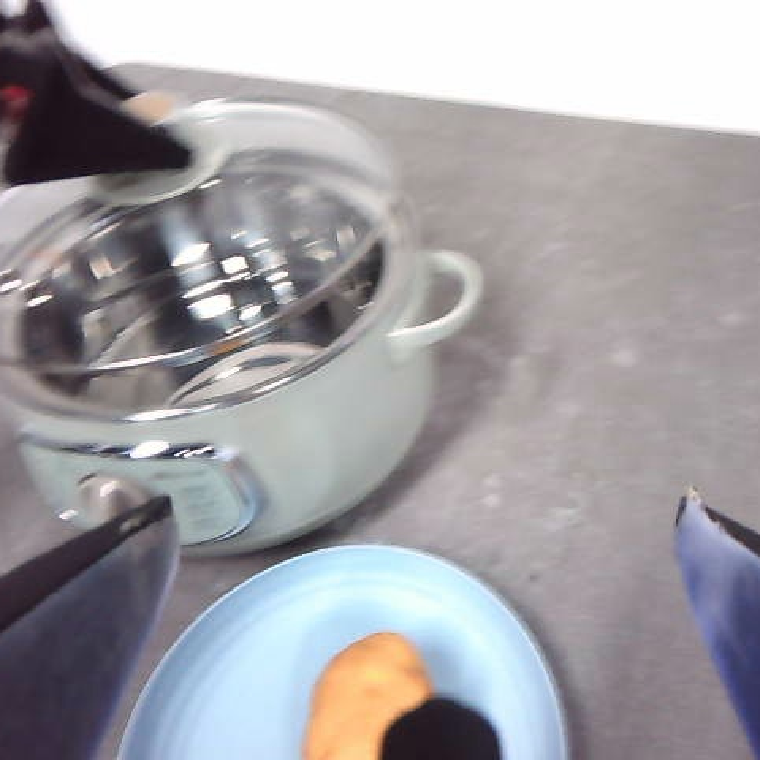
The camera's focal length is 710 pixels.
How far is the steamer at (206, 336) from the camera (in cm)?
36.1
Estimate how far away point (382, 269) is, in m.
0.404
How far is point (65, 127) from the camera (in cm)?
33.9
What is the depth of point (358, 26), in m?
0.788
